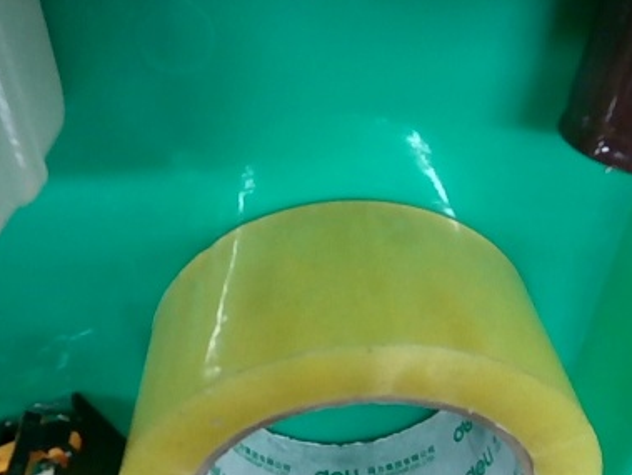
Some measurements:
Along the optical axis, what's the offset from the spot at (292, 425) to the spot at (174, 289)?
-39 millimetres
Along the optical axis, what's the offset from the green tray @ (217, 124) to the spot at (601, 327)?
35 millimetres
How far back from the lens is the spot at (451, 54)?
134 millimetres
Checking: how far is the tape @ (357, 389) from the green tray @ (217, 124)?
64 millimetres
